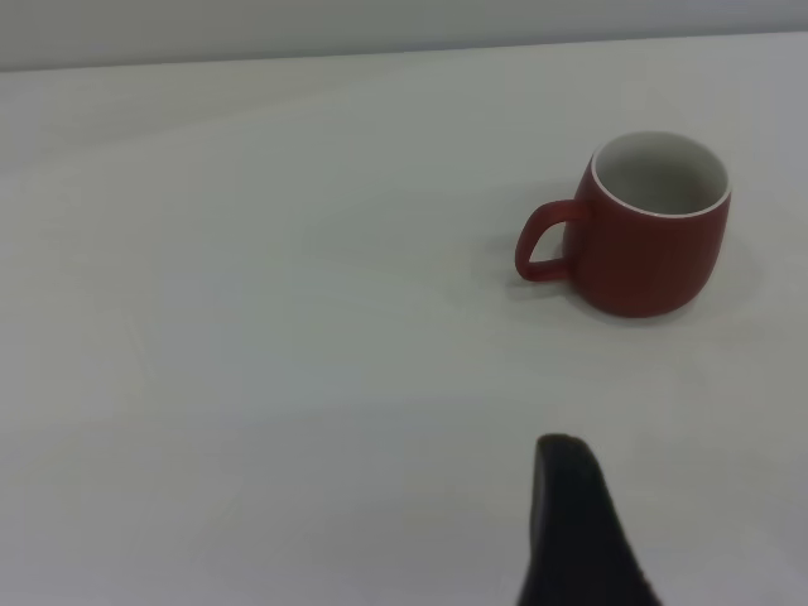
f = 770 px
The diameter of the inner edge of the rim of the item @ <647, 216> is 8 cm.
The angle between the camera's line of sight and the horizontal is 49 deg.
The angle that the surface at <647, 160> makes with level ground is 83 deg.
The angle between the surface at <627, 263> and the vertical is 0 deg.
